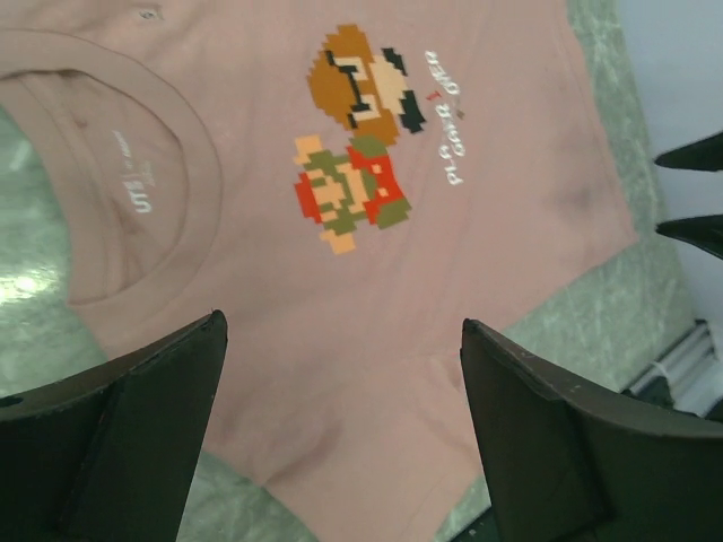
Assess if pixel [536, 229] is at a larger distance from the camera than pixel [388, 328]. -> yes
Please identify which of pixel [444, 139] and pixel [556, 278] is nearest the camera. -> pixel [444, 139]
Could you work out the distance between pixel [444, 139] and pixel [556, 278]? (Unit: millimeters) Roughly is fine. Write numbers in words. -> two hundred twelve millimetres
